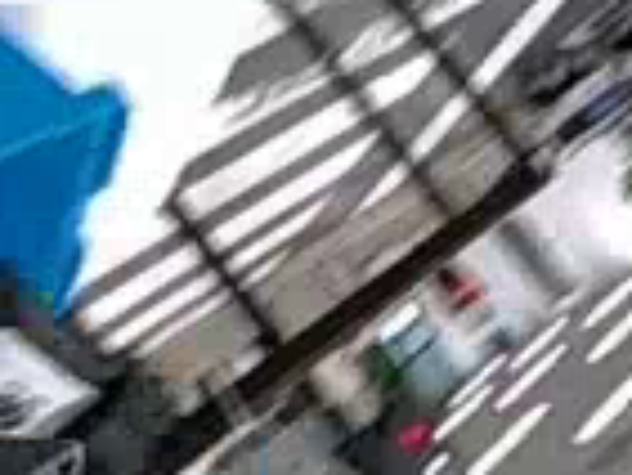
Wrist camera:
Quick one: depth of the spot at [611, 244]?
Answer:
About 395.0 inches.
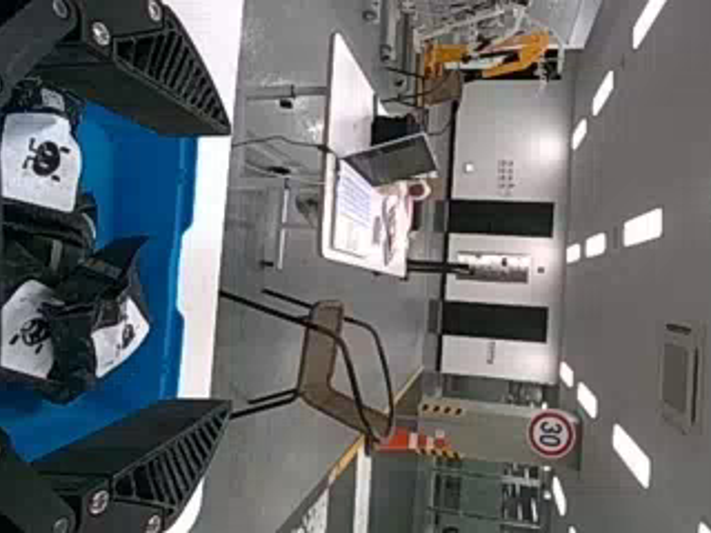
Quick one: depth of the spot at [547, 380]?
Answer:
About 351.3 inches.
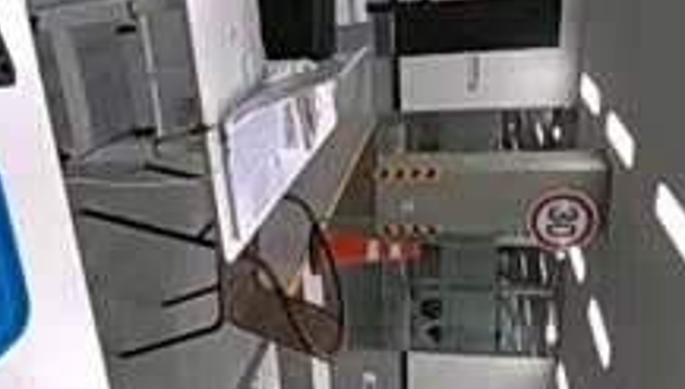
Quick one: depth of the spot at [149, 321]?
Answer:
About 97.9 inches.
